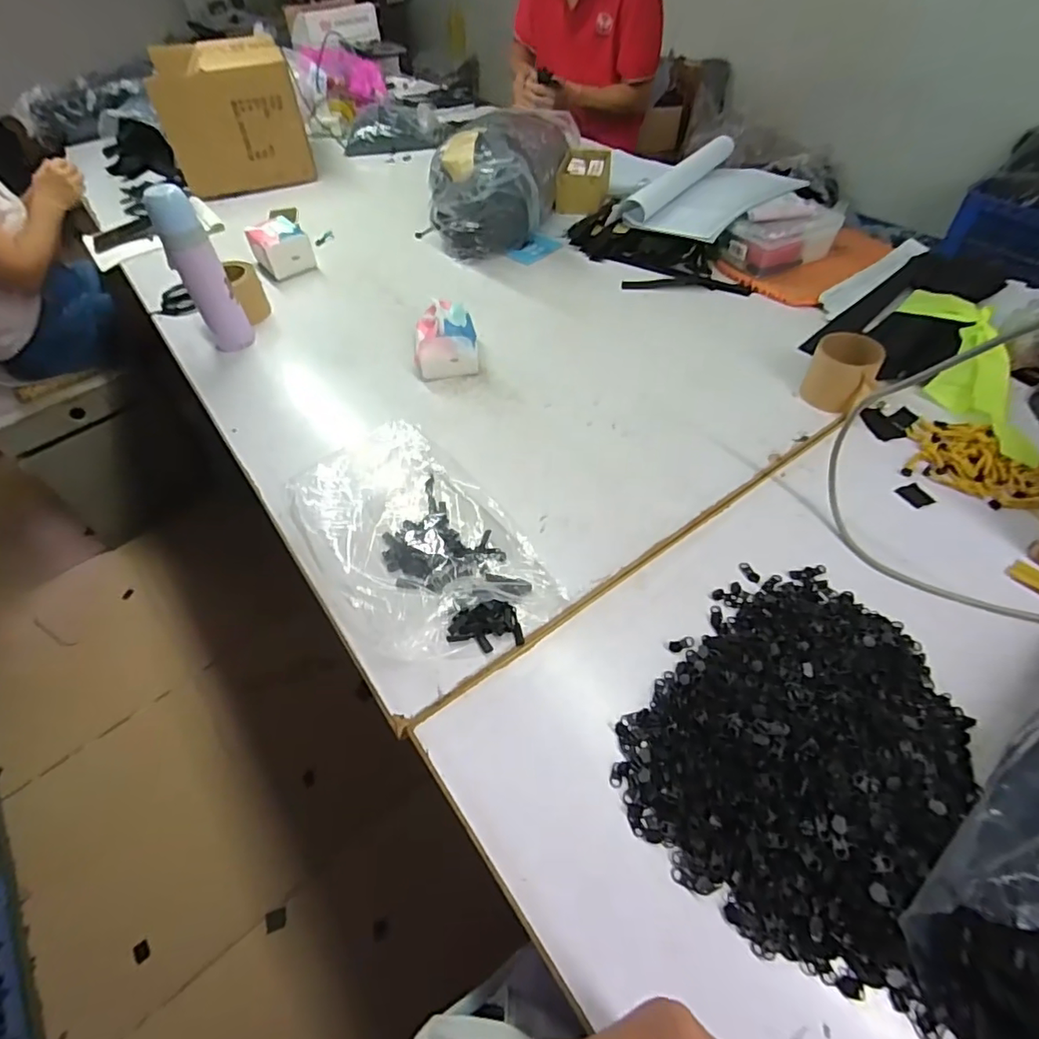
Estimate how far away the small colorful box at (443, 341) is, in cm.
87.8
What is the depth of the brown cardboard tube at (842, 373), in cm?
76.6
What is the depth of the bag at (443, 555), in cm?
63.9
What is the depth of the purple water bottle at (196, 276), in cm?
87.2
